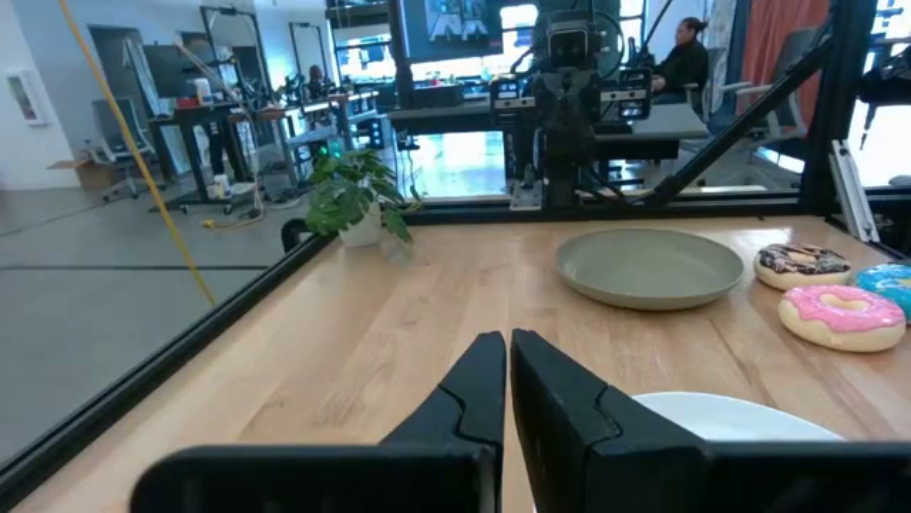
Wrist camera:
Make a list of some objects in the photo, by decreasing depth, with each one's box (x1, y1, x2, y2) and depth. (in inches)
- office chair: [88, 97, 155, 202], 180.8 in
- cardboard box: [48, 158, 118, 191], 178.9 in
- black computer monitor: [144, 46, 214, 98], 155.6 in
- black standing desk: [229, 105, 303, 188], 152.0 in
- black standing desk: [149, 103, 249, 212], 145.8 in
- green potted plant: [305, 150, 420, 247], 26.1 in
- green plate: [557, 229, 744, 311], 21.6 in
- chocolate frosted donut: [754, 242, 851, 291], 18.6 in
- pink frosted donut: [779, 285, 905, 352], 14.7 in
- white plate: [633, 392, 843, 442], 12.0 in

